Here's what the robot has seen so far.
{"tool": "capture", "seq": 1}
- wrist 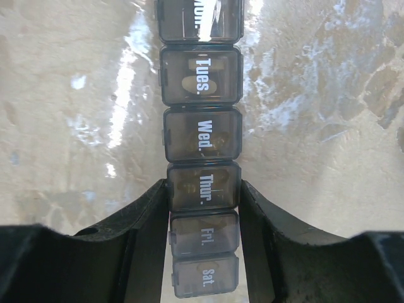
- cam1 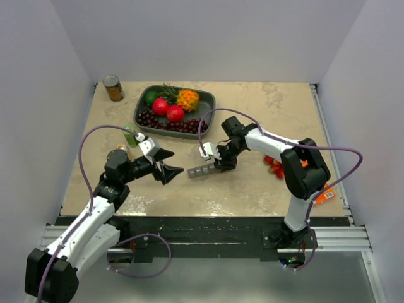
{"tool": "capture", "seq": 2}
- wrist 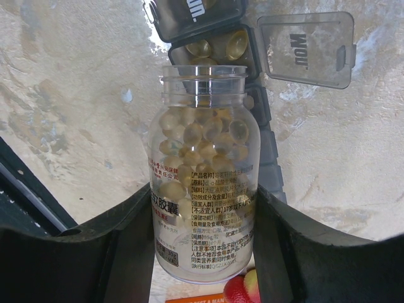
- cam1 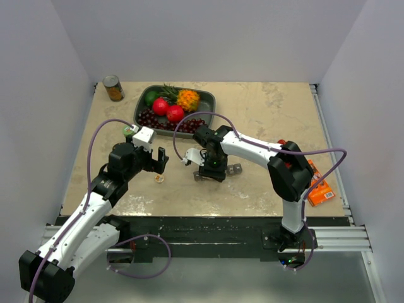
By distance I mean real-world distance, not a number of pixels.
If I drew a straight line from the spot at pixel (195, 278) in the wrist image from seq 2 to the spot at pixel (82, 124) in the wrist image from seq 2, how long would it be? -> 12.8 cm.
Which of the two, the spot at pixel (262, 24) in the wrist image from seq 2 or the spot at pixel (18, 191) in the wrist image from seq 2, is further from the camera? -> The spot at pixel (18, 191) in the wrist image from seq 2.
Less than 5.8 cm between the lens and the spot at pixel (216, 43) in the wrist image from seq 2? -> No.
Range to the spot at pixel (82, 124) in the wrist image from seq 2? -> 17.0 cm.
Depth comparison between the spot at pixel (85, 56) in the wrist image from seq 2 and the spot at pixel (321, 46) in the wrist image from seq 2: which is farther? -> The spot at pixel (85, 56) in the wrist image from seq 2.
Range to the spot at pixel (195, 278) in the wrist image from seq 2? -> 10.6 cm.
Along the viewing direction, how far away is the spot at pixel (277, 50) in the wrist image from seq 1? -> 15.1 cm.
